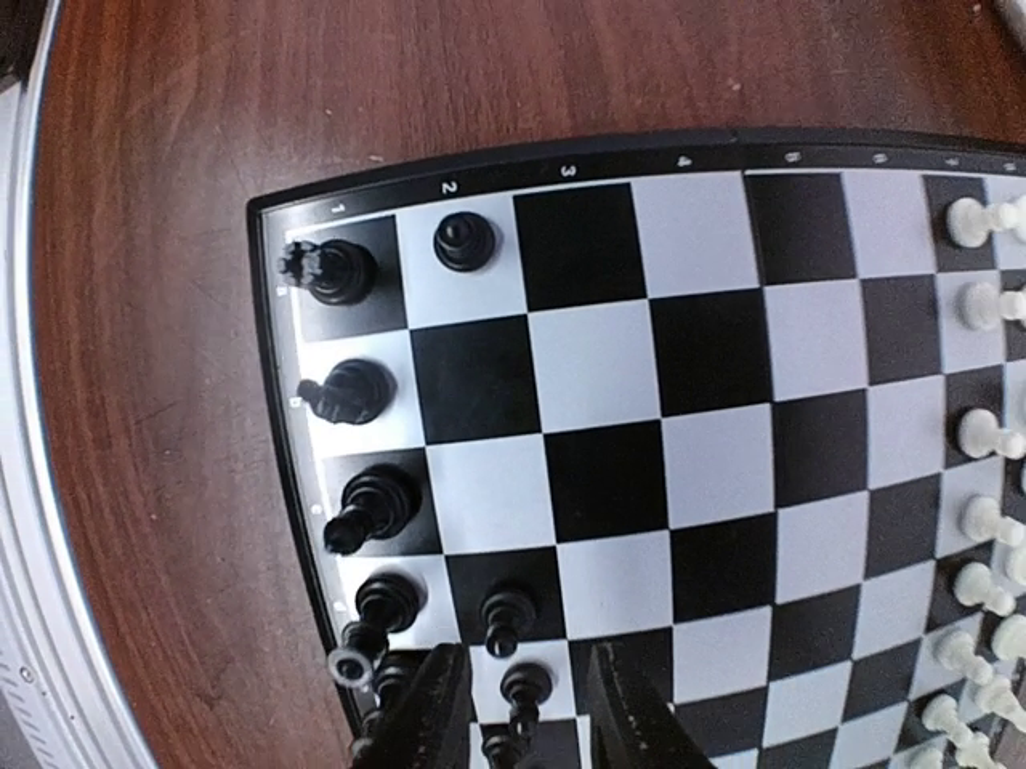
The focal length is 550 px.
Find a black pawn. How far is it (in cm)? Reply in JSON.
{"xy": [465, 236], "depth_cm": 13.1}
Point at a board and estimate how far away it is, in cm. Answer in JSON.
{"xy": [675, 417], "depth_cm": 14.0}
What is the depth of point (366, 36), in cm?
14.9
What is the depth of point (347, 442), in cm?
14.5
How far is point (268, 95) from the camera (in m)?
0.15
